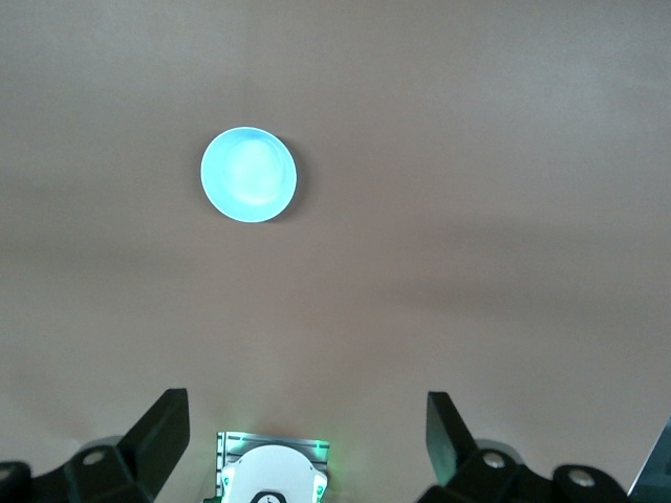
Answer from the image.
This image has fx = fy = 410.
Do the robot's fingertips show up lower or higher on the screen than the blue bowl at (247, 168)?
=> lower
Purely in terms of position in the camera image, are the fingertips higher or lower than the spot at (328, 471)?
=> higher
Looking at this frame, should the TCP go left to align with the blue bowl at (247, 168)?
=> yes
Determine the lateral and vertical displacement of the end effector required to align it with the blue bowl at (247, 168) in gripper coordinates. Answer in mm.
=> left: 107 and up: 129
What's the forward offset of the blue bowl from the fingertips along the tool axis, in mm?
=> 402
